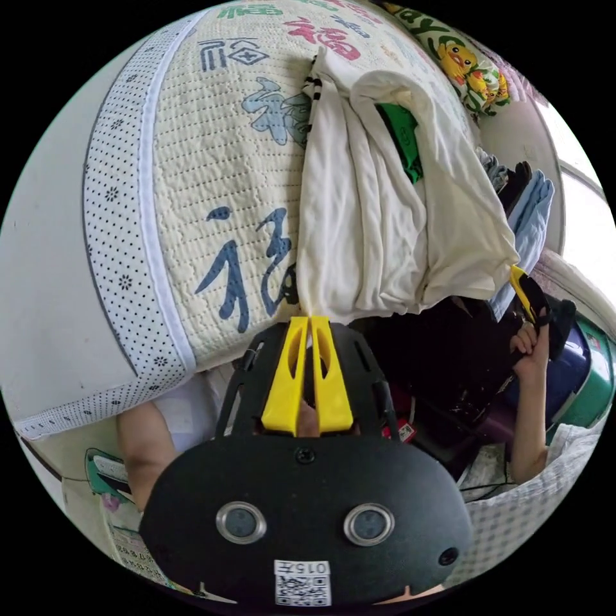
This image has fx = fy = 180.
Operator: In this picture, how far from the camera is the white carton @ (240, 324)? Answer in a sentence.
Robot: I'd need a view that shows the white carton, and this one doesn't.
Operator: What is the depth value of the white long sleeve @ (359, 212)? Tell me briefly.
Robot: It's 147 mm away.
